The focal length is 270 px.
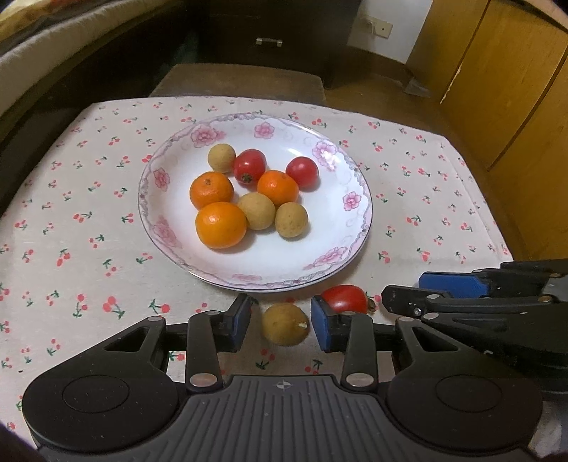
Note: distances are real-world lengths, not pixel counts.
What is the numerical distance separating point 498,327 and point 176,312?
0.185 m

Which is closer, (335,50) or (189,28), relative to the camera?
(189,28)

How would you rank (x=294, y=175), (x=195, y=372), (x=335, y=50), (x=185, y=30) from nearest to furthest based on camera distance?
(x=195, y=372), (x=294, y=175), (x=185, y=30), (x=335, y=50)

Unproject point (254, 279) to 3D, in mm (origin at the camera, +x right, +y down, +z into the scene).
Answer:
(-18, 25, 167)

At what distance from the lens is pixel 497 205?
62.7cm

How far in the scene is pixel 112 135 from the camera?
251mm

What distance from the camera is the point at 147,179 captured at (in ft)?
0.603

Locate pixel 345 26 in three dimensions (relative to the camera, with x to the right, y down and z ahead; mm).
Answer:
(221, -758, 696)

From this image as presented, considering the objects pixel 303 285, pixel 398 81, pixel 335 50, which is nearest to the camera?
pixel 303 285

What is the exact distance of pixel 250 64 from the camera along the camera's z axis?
0.838 metres

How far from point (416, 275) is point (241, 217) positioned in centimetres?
16.2

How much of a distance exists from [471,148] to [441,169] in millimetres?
650

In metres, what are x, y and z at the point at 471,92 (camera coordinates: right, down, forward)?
(0.692, -0.542, 0.680)

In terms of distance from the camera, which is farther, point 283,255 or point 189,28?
point 189,28

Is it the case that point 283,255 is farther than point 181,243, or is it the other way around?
point 283,255

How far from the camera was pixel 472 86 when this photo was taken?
0.667 meters

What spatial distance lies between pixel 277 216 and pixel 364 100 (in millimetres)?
1002

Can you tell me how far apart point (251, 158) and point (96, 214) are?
0.149m

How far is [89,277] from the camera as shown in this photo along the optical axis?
164mm

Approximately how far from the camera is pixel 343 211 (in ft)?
0.729

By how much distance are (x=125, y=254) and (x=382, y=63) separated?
148.4 cm

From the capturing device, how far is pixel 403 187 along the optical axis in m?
0.279

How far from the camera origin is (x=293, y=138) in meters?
0.255
